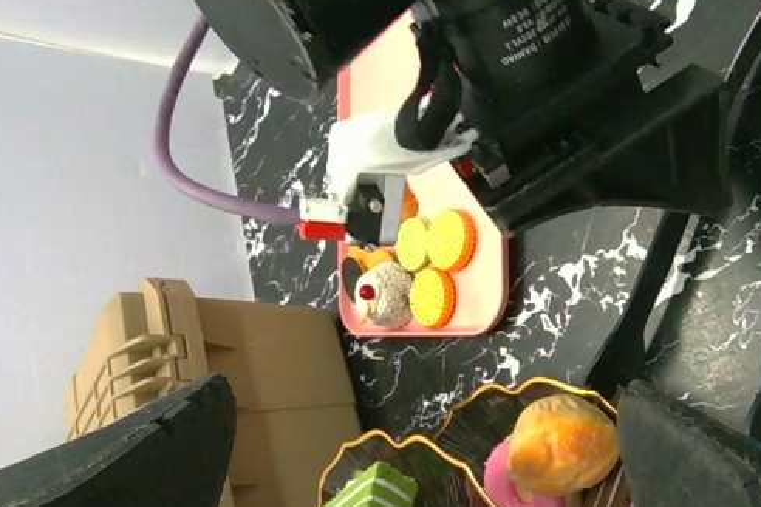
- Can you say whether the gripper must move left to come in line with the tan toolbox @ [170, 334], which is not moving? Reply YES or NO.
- YES
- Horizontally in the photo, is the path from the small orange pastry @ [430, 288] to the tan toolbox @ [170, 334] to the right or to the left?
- left
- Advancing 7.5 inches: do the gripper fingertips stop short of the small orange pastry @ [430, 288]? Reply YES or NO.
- YES
